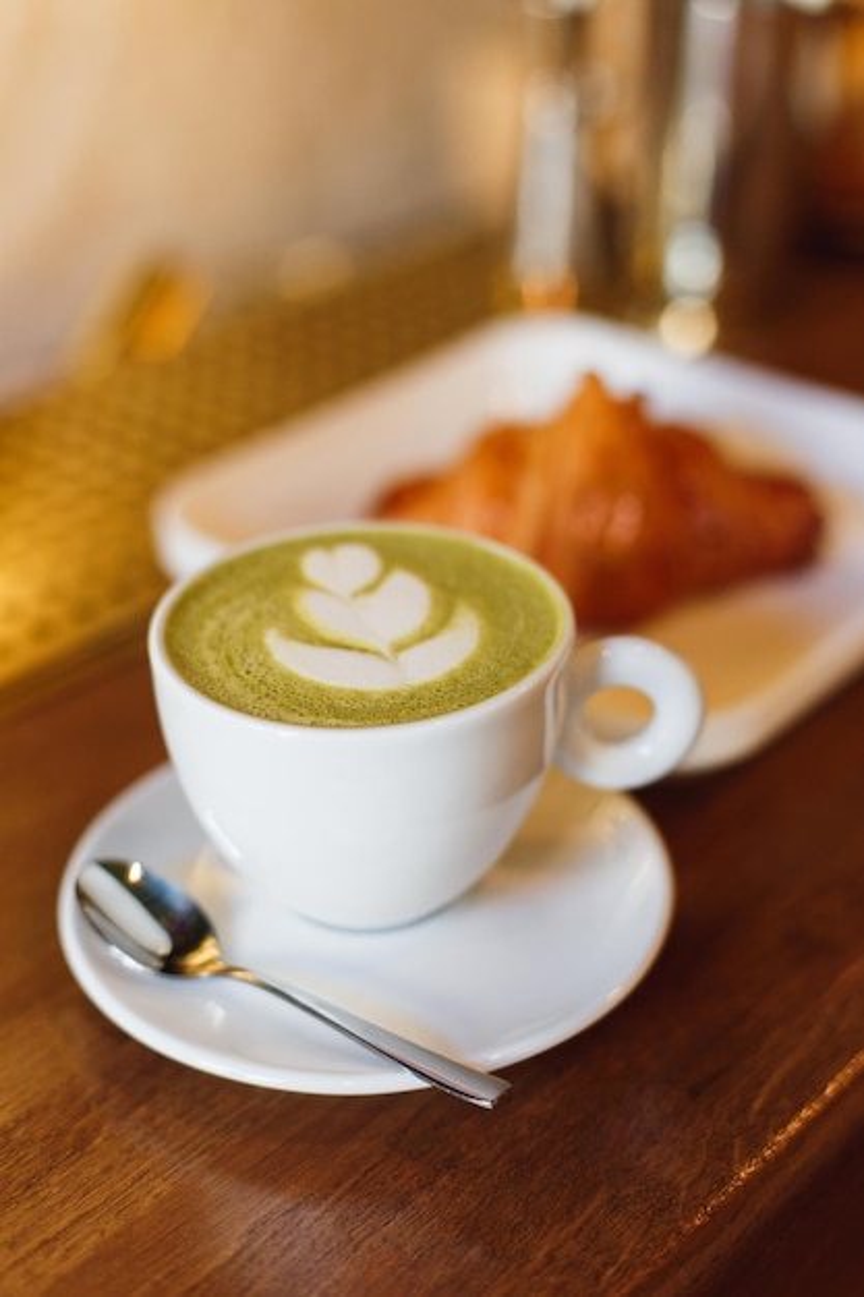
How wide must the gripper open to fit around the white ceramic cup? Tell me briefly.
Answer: roughly 0.092 metres
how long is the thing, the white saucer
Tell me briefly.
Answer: close to 0.140 metres
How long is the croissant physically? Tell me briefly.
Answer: Best guess, 0.136 metres.
